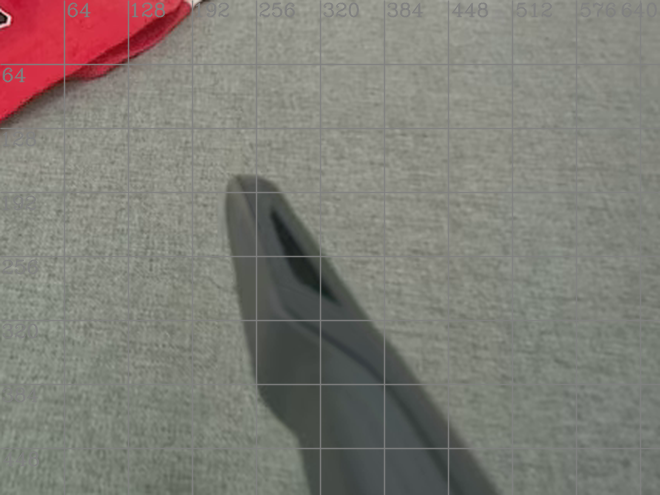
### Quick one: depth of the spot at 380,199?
21.8 centimeters

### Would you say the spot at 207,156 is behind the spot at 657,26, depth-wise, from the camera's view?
Nope

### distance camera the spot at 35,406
16.1 centimeters

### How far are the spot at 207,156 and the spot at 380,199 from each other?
4.9 centimeters

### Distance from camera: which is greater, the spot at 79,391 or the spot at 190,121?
The spot at 190,121

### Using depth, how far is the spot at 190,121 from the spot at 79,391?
9.5 centimeters

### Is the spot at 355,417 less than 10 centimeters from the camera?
Yep

